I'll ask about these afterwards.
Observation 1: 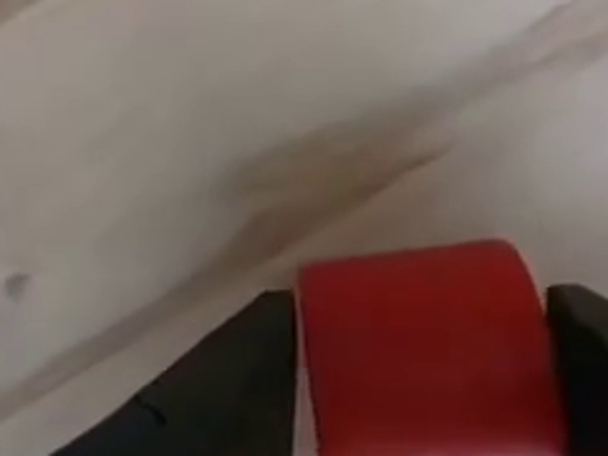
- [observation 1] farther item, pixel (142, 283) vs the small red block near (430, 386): pixel (142, 283)
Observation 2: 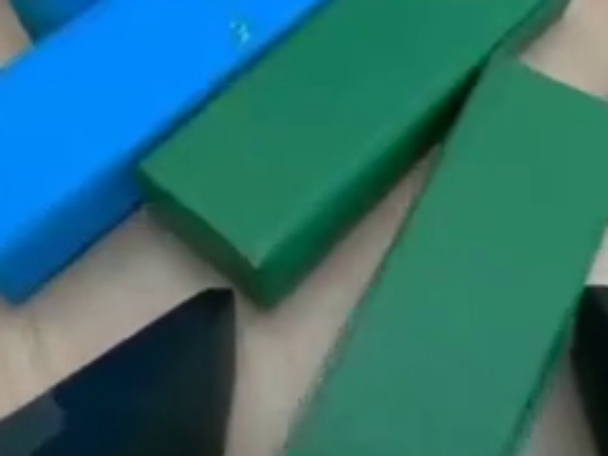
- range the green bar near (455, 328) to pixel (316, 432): 19 millimeters
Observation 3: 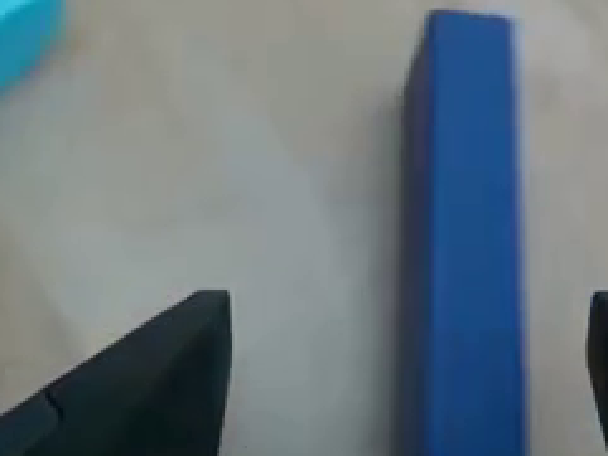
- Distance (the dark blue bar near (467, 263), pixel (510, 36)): 39 millimeters
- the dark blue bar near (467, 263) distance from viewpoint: 115 millimeters
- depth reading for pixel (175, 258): 135 millimeters
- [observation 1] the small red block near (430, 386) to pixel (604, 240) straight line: 40 millimeters
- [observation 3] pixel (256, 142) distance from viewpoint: 143 millimeters
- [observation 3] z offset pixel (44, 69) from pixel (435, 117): 23 millimeters
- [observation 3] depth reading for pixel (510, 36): 128 millimeters
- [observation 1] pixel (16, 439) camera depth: 117 millimeters
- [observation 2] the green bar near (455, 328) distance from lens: 93 millimeters
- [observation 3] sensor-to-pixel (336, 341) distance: 132 millimeters
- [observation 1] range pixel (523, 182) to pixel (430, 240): 15 millimeters
